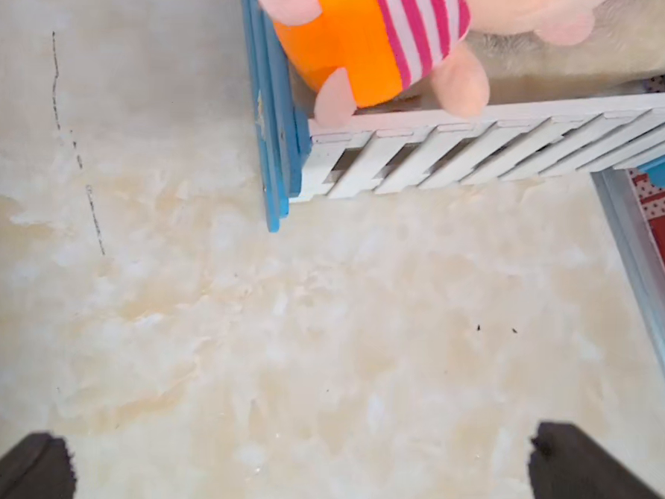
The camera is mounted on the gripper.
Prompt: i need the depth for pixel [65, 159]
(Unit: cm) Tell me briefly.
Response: The z-distance from the camera to pixel [65, 159] is 30.0 centimeters.

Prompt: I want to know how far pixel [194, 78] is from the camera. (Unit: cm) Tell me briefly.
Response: From the viewpoint of this photo, pixel [194, 78] is 33.0 centimeters away.

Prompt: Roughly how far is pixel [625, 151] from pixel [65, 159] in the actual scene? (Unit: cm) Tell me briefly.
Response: The distance from pixel [625, 151] to pixel [65, 159] is 36.9 centimeters.

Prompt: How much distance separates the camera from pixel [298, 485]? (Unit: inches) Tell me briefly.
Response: Pixel [298, 485] has a depth from the camera of 12.0 inches.

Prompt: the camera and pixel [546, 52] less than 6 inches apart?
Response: No

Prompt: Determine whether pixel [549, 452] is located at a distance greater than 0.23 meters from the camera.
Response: No

